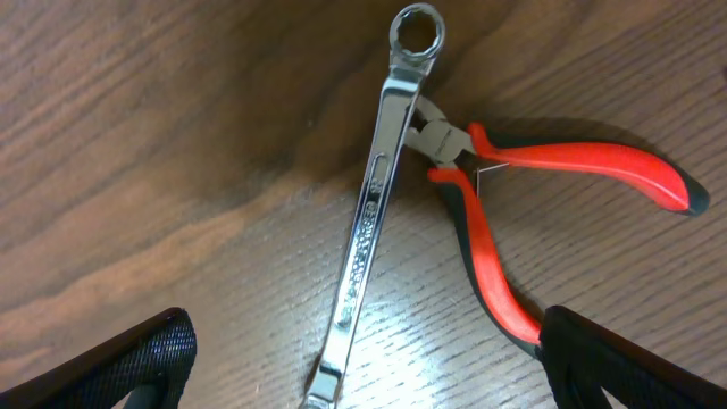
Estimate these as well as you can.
**I need to know: is the spot at column 212, row 26 over 7 centimetres from the camera? Answer yes or no.**
yes

**I need to know: is the spot at column 74, row 245 over 20 centimetres from the camera? Answer yes or no.**
no

**I need to know: is the spot at column 27, row 307 over 26 centimetres from the camera? Answer yes or no.**
no

**I need to know: is the spot at column 414, row 328 over 20 centimetres from the camera? Answer yes or no.**
no

**I need to know: is the spot at column 314, row 231 over 7.4 centimetres from the camera? Answer yes or no.**
yes

**I need to know: is the spot at column 26, row 88 over 8 centimetres from the camera? Answer yes or no.**
yes

